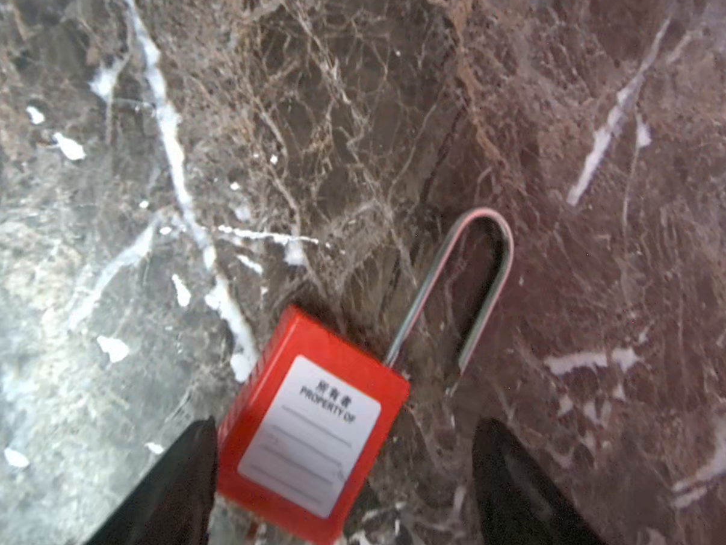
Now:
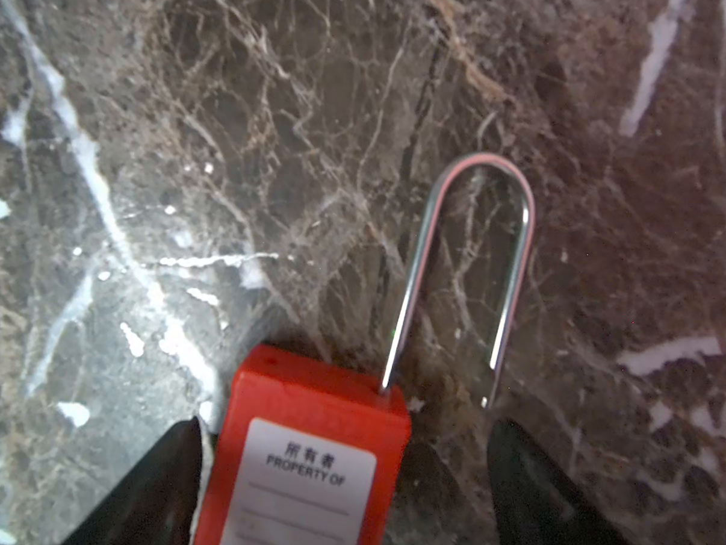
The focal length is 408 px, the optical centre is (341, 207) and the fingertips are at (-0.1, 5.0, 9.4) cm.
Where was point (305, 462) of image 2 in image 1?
[329, 398]
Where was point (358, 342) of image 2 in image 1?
[369, 321]
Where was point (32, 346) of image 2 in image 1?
[82, 282]
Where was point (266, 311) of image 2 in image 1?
[301, 284]
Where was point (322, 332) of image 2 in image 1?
[342, 309]
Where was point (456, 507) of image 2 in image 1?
[420, 460]
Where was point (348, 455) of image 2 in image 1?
[362, 401]
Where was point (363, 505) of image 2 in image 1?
[363, 441]
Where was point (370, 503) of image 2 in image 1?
[368, 441]
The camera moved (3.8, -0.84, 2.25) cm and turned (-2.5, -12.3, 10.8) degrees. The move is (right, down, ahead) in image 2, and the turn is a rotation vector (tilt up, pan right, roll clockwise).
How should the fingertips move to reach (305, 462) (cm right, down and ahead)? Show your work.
In image 1: (329, 398)
Lens distortion: small
Without the rotation = (329, 398) rotated by (2.5, 12.3, -10.8) degrees = (451, 372)
Shift in x = 451 - 305 = 146 px
Pixels from centre = 451 - 341 = 110 px
Depth = (focal length * move right - pixels from centre * move ahead) / shift = (408 * 3.8 - 110 * 2.25) / 146 = (1550.4 - 247.5) / 146 = 1302.9 / 146 = 8.9 cm
Right of the camera ~ -0.8 cm
Down from the camera ~ 5.2 cm
Offset = (right, down, depth) - fingertips = (-0.8, 5.2, 8.9) - (-0.1, 5.0, 9.4) = (-0.7, 0.2, -0.5) cm
Would the fingertips close on that exact spot? yes
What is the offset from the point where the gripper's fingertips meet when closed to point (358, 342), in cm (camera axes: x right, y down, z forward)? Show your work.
In image 1: (369, 321)
Lens distortion: small
Without the rotation = (369, 321) rotated by (2.5, 12.3, -10.8) degrees = (479, 291)
Shift in x = 479 - 358 = 121 px
Pixels from centre = 479 - 341 = 138 px
Depth = (focal length * move right - pixels from centre * move ahead) / shift = (408 * 3.8 - 138 * 2.25) / 121 = (1550.4 - 310.5) / 121 = 1239.9 / 121 = 10.2 cm
Right of the camera ~ 0.4 cm
Down from the camera ~ 3.1 cm
Offset = (right, down, depth) - fingertips = (0.4, 3.1, 10.2) - (-0.1, 5.0, 9.4) = (0.5, -1.9, 0.8) cm
Would the fingertips close on that exact spot? no
